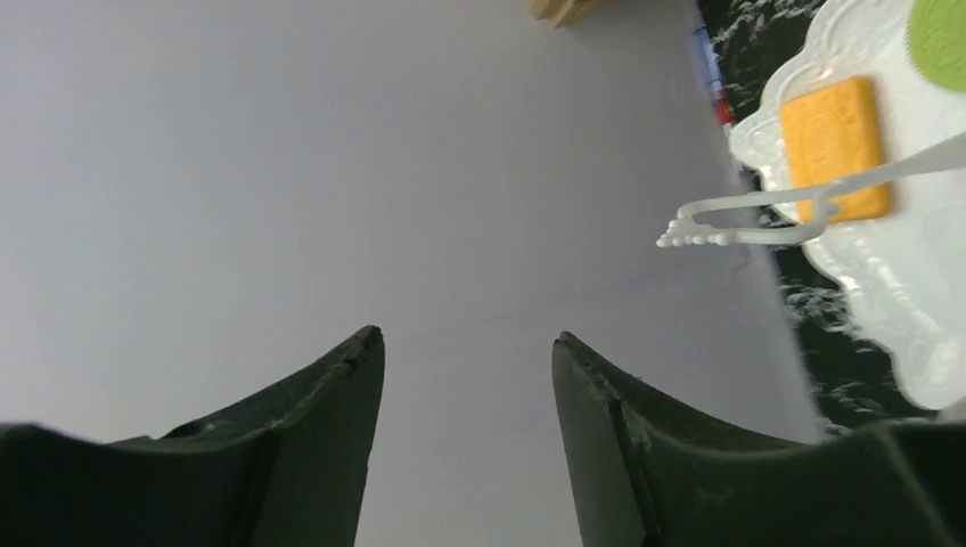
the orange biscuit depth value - 199 mm
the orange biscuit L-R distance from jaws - right: 148 mm
